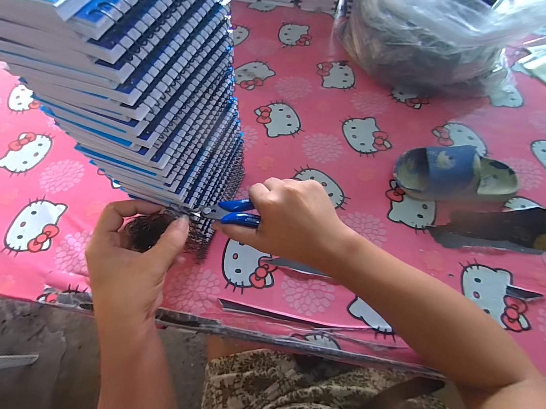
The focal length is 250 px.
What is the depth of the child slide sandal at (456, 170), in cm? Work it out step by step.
Opposite edges: (393, 172), (517, 176)
Physical size ≈ 18.2 cm
Size in the image = sqrt((517 - 393)^2 + (176 - 172)^2) = 124 px
Distance = focal length * physical size / size in the image = 250 * 18.2 / 124 = 36.7 cm
